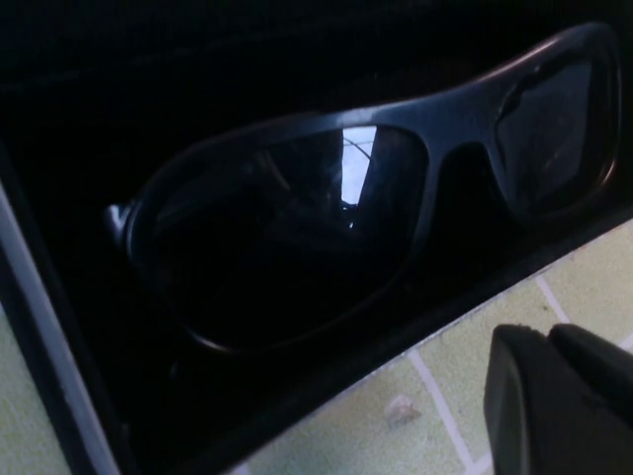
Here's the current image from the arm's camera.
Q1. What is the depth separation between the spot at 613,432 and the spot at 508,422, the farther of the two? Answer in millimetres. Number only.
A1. 25

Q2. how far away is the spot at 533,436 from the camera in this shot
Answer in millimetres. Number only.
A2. 74

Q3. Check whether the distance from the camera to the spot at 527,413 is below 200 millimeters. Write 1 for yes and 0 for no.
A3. 1

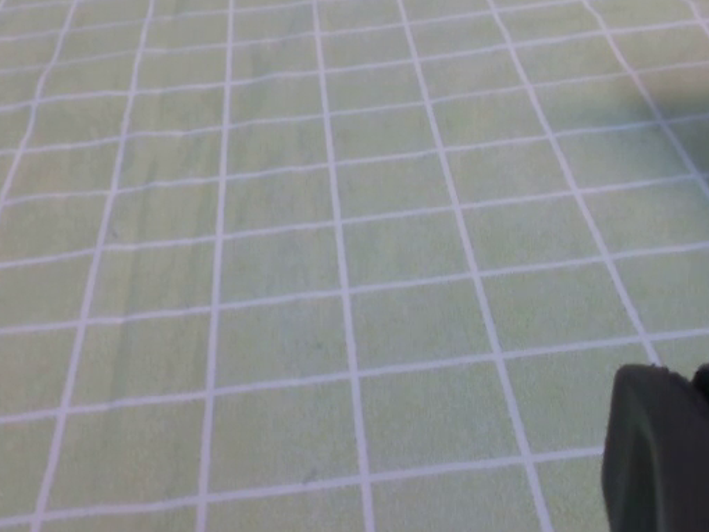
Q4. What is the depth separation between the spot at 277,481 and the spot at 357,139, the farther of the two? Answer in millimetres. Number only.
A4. 126

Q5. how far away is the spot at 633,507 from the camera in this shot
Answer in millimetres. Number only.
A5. 101

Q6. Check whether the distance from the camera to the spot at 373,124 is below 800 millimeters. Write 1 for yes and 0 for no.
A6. 1

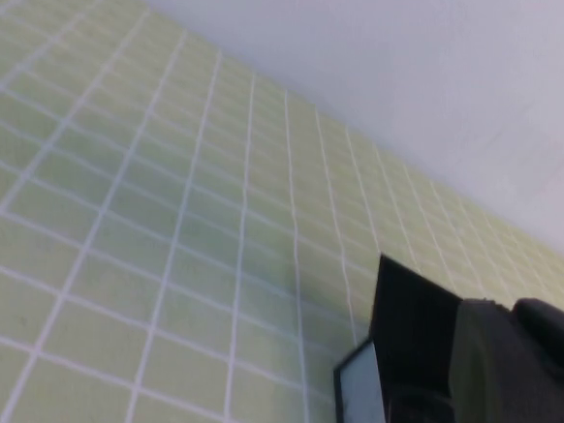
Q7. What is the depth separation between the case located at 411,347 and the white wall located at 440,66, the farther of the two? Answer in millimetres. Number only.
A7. 394

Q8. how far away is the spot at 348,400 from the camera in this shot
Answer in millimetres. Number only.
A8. 340

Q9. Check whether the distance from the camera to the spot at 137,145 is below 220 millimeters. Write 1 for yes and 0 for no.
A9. 0

